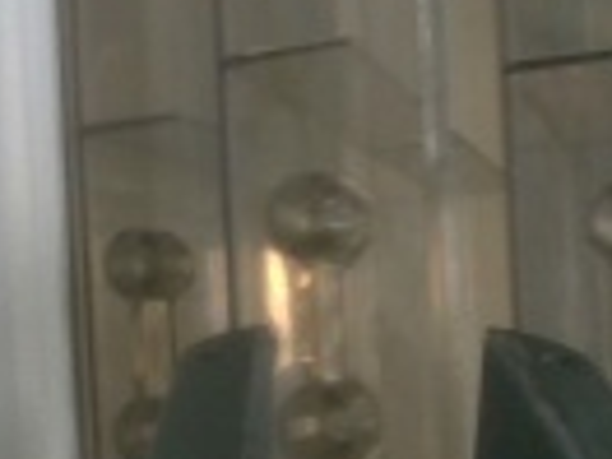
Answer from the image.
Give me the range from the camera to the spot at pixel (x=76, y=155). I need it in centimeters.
16.5 cm.
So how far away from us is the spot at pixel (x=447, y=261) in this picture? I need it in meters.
0.130 m.
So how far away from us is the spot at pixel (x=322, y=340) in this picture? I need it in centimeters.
13.4 cm.
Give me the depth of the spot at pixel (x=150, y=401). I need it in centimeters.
15.4 cm.
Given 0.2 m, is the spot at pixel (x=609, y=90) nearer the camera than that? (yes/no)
Yes.
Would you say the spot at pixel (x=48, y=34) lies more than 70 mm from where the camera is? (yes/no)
Yes.
